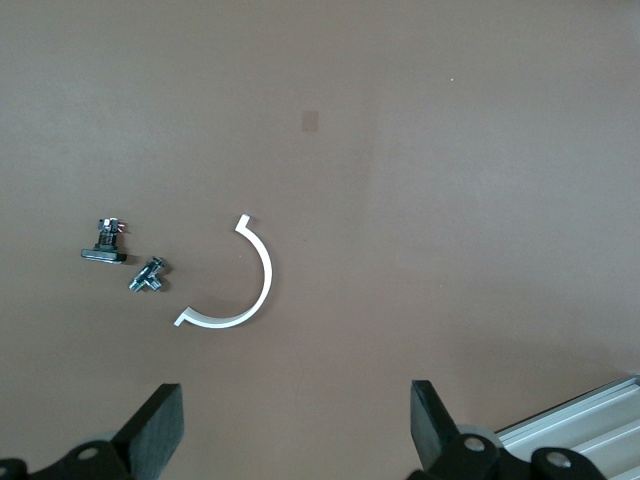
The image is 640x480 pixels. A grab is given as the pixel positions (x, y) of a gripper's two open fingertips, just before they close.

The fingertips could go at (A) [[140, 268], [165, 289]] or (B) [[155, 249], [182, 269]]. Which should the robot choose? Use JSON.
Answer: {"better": "A", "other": "misses"}

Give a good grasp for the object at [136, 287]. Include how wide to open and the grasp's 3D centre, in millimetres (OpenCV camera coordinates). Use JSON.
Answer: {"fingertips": [[138, 266], [168, 290]], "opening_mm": 57, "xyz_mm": [-255, 51, 580]}

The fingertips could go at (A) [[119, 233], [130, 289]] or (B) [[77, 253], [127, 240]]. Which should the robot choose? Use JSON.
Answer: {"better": "B", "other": "blocked"}

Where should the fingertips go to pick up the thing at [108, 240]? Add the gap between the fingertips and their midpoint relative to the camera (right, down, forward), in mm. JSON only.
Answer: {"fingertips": [[103, 211], [117, 268]], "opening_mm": 86, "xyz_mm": [-316, -6, 573]}

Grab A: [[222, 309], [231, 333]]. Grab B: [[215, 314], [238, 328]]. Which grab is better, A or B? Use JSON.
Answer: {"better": "A", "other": "off_balance"}

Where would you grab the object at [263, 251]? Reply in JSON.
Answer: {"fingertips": [[251, 296], [268, 307]]}

